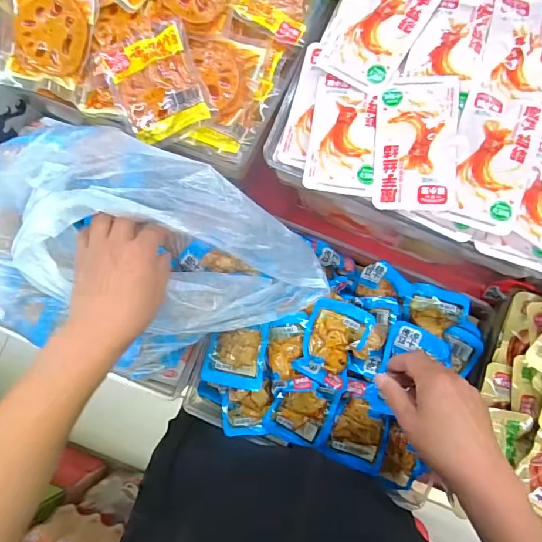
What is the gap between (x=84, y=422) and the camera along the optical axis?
134.5 centimetres

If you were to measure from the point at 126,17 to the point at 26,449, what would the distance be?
0.39 metres

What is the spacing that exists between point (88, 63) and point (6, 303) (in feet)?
0.81

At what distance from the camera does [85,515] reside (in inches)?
40.29

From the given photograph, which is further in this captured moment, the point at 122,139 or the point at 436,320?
the point at 436,320

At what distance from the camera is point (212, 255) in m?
0.47

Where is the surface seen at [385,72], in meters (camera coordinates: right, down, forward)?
(0.111, -0.191, 0.408)

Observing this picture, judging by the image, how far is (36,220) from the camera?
369 mm

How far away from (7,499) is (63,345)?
10.3 cm

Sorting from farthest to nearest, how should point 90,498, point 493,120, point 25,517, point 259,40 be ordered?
point 90,498, point 259,40, point 493,120, point 25,517

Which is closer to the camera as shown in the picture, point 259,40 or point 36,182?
point 36,182

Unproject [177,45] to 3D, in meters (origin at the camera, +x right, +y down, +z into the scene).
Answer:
(-0.087, -0.211, 0.406)

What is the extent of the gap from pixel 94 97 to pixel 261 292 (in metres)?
0.26

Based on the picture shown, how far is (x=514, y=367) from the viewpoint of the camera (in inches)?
17.20

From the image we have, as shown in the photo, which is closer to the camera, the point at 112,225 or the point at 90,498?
the point at 112,225

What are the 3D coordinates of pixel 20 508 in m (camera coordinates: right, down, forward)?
(-0.169, 0.161, 0.294)

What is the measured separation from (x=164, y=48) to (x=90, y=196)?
0.15 metres

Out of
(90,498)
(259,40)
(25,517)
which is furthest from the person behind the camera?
(90,498)

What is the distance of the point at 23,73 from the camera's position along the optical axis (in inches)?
17.13

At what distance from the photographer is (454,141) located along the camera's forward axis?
1.256ft

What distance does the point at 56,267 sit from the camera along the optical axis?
1.318ft

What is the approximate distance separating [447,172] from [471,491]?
0.27 meters

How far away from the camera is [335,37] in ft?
1.39
